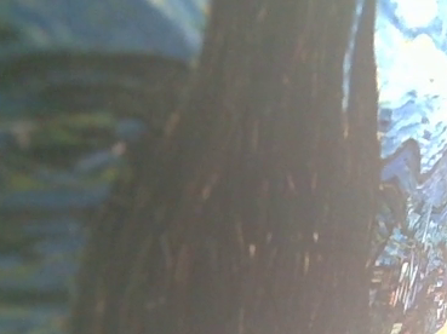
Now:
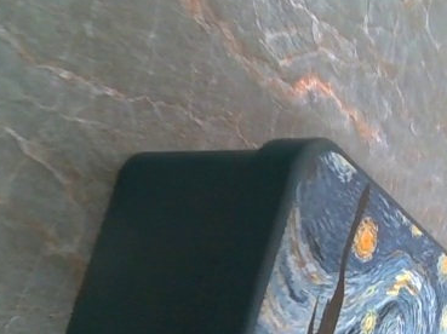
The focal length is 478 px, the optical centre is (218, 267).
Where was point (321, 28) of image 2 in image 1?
out of view
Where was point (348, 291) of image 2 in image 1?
out of view
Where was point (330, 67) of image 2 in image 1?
out of view
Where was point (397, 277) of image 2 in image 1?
out of view
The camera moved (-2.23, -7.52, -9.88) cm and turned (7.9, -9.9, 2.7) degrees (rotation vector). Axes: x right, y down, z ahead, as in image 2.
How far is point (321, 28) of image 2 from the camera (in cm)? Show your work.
Match in image 1: out of view, so can't triangulate
Estimated depth ≈ 23.0 cm
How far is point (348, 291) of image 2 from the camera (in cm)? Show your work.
Match in image 1: out of view, so can't triangulate
Estimated depth ≈ 13.3 cm
